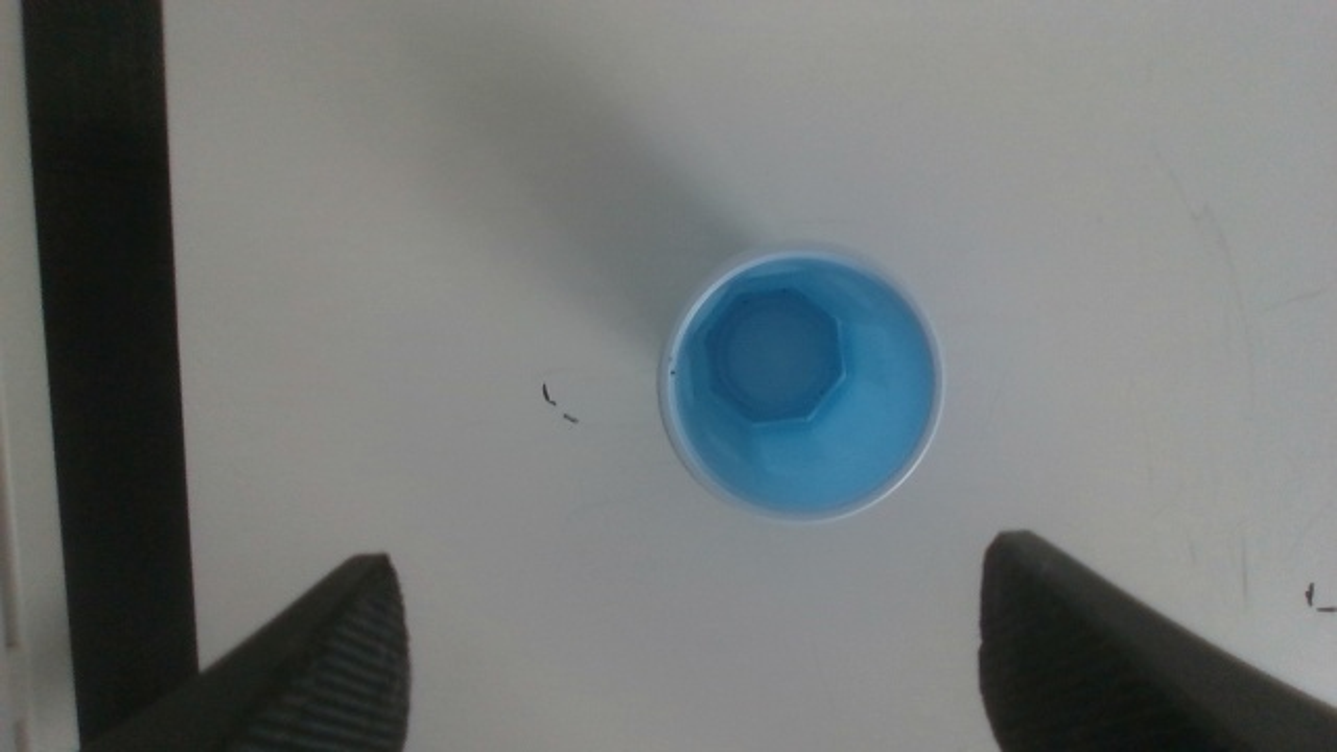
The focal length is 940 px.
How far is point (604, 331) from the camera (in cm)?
31.4
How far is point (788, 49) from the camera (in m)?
0.31
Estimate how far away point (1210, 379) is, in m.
0.31
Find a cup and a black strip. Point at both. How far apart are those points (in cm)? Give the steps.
Cup: pixel (805, 387), depth ≈ 31.3 cm
Black strip: pixel (115, 356), depth ≈ 31.8 cm
Difference in the image plane ≈ 23.0 cm
Depth difference = 31.8 - 31.3 = 0.5 cm
Distance = √(difference in the image plane² + depth difference²) = √(23.0² + 0.5²) = 23.0 cm
